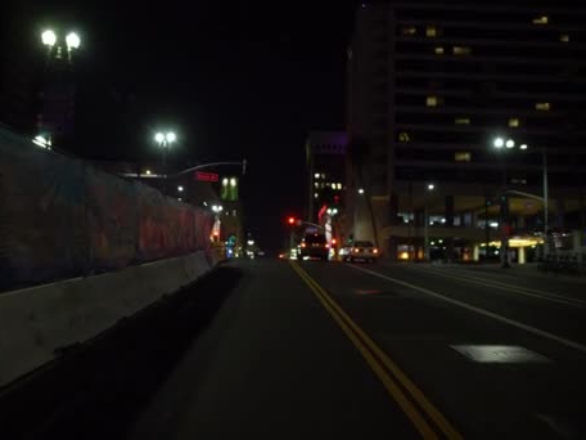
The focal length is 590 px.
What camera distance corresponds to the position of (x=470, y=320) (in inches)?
460

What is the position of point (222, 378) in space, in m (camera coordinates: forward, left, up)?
(6.47, 0.77, -1.74)

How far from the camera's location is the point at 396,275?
88.1ft

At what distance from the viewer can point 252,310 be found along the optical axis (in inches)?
491

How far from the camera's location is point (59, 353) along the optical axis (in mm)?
7371

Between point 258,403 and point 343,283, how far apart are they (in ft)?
51.0

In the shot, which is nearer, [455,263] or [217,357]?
[217,357]

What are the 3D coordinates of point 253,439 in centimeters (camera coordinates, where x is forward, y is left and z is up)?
(461, 31, -171)

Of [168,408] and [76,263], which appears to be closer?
[168,408]

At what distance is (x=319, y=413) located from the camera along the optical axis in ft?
17.5

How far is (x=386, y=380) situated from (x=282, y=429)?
2044 millimetres

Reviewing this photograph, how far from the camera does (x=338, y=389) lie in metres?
6.18

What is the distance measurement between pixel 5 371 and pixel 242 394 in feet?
8.15

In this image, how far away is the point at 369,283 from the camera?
21.3m

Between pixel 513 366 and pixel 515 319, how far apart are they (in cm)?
487

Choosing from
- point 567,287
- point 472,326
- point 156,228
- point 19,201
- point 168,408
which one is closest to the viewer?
point 168,408

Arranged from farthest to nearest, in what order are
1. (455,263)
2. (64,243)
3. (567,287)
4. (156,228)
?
(455,263), (567,287), (156,228), (64,243)

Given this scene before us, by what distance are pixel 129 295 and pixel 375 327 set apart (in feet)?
15.4

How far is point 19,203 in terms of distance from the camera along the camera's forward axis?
714cm

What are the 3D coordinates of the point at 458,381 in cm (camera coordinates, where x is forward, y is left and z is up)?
(663, -181, -178)

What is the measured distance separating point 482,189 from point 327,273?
59467mm

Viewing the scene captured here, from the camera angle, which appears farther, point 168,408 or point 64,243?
point 64,243

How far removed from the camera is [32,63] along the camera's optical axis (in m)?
18.7
